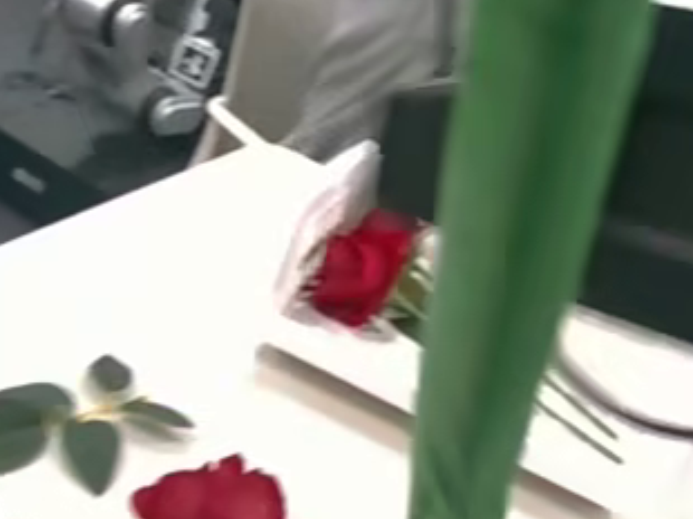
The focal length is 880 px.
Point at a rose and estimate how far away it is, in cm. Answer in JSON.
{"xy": [358, 276], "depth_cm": 72.7}
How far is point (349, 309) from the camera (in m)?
0.746
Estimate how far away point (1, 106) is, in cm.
230.2
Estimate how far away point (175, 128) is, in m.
2.486
